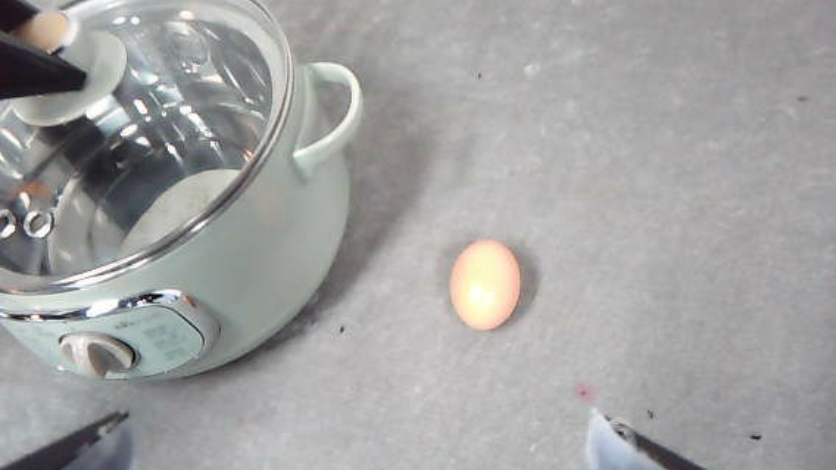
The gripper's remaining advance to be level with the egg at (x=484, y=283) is 25.5cm.
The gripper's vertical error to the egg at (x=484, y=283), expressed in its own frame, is 6.0cm down.
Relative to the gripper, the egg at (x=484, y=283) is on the right.
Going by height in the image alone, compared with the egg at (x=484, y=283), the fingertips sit lower.
